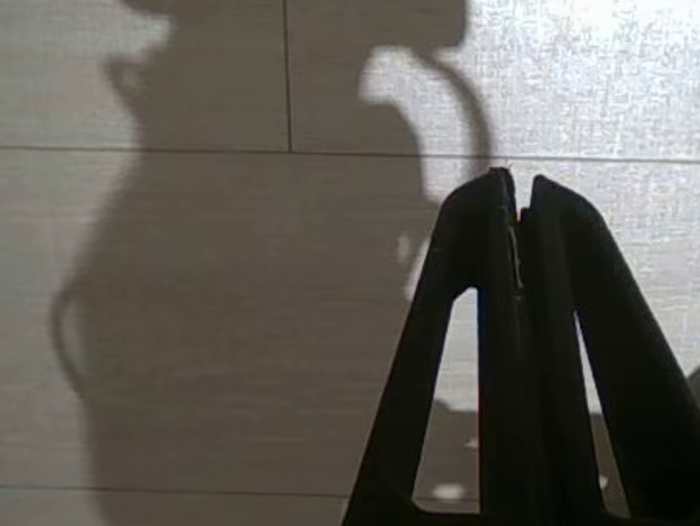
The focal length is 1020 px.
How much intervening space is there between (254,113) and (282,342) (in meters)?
0.12

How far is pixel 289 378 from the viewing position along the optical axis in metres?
0.51

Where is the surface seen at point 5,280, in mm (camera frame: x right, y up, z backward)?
(-167, -8, -509)

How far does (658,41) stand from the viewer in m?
0.43

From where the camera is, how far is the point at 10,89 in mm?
471

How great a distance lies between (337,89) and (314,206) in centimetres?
5.7

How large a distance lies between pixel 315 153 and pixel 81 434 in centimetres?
19.9

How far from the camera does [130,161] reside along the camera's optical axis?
0.48 meters

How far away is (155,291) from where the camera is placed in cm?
50.3

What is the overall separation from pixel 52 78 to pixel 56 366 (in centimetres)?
14.7

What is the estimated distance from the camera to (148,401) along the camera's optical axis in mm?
528

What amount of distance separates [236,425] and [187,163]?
5.50 inches

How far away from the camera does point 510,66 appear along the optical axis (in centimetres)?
44.4

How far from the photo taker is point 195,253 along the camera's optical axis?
1.618 ft

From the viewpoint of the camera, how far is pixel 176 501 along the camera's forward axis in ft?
1.81

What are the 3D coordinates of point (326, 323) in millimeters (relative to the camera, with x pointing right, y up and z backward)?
(-11, -29, -501)

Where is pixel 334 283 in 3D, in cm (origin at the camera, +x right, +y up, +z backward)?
(-0.7, -0.9, -49.2)
